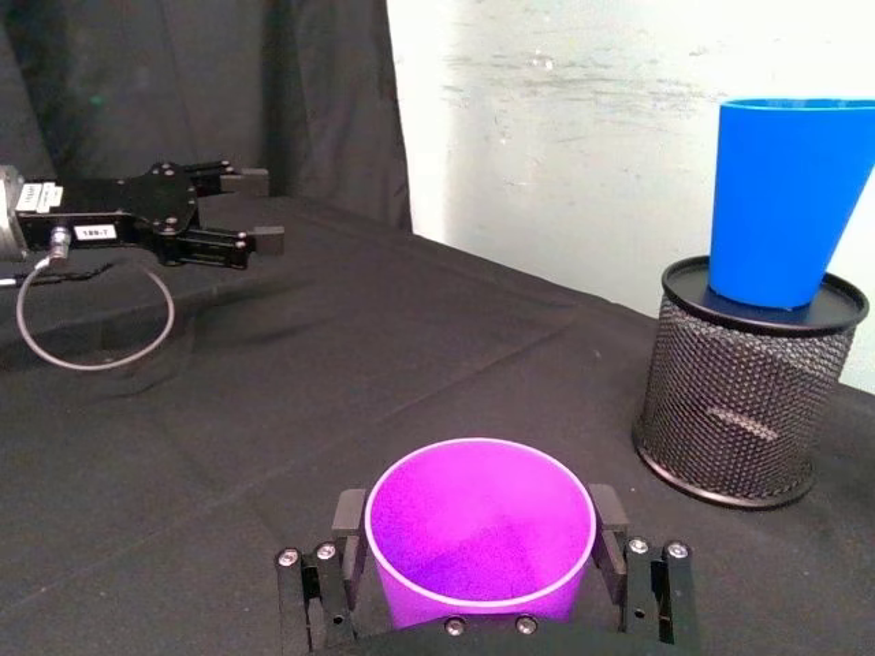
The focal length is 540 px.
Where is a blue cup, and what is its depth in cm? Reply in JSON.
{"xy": [795, 157], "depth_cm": 20.1}
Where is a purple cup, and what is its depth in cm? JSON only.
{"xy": [481, 522], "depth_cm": 17.0}
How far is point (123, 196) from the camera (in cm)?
34.2
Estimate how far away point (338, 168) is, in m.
0.940
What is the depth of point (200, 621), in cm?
20.9
